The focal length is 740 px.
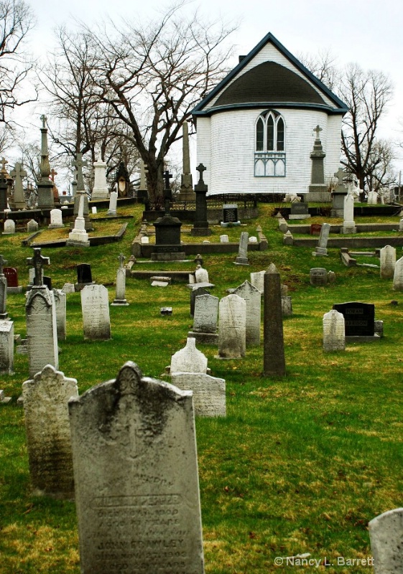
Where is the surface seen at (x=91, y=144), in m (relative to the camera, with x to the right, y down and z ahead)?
(-8.58, -11.13, 57.94)

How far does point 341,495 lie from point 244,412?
96.3 inches

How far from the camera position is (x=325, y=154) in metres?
41.9

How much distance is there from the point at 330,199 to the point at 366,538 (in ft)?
117

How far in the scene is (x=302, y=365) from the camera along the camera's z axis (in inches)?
468

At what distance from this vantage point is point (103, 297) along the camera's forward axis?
14.0 meters

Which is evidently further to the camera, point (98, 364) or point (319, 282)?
point (319, 282)

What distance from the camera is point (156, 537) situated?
180 inches

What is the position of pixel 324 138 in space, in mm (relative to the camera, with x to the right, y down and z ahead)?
(7500, -9057, 45312)

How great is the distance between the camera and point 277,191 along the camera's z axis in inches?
1703

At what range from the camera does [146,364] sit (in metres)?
11.5

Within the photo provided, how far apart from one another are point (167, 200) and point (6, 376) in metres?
19.1

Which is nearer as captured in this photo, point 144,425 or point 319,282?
point 144,425

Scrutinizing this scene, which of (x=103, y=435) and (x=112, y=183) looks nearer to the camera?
(x=103, y=435)

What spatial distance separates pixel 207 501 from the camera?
6250 millimetres

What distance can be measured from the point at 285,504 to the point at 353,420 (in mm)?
2697

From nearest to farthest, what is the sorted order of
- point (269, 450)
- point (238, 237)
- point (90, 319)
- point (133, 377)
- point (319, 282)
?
point (133, 377) → point (269, 450) → point (90, 319) → point (319, 282) → point (238, 237)

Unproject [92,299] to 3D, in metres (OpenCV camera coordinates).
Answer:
(-2.05, 0.24, 13.92)

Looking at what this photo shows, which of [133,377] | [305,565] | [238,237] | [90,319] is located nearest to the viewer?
[133,377]

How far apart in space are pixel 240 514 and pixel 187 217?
101 feet

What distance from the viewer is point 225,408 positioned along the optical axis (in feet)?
28.1

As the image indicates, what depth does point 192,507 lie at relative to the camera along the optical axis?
4.55 meters

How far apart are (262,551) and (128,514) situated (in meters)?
1.36
